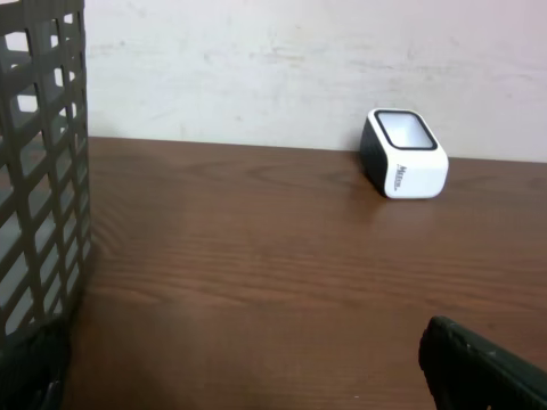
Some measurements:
(1) Tell me how far into the scene the surface at (x=280, y=273) sits, measured from the camera. Tell me briefly.
Solution: The camera depth at the surface at (x=280, y=273) is 358 mm.
(2) dist the surface at (x=326, y=320) to the surface at (x=139, y=244)? Answer in a sentence.
Solution: Measured point to point, the surface at (x=326, y=320) and the surface at (x=139, y=244) are 196 mm apart.
(3) Distance from the surface at (x=181, y=60) to the surface at (x=17, y=201)? Answer in a sentence.
Solution: The segment joining the surface at (x=17, y=201) and the surface at (x=181, y=60) has a length of 444 mm.
(4) The surface at (x=17, y=201) closer than 190 mm to the lens?
Solution: yes
(5) how far apart the surface at (x=415, y=105) and the surface at (x=280, y=273)
Answer in a sentence.
Solution: The distance separating the surface at (x=415, y=105) and the surface at (x=280, y=273) is roughly 404 mm.
(6) Distance of the surface at (x=181, y=60) from the lens? Answer in a sentence.
Solution: The z-distance from the camera to the surface at (x=181, y=60) is 539 mm.
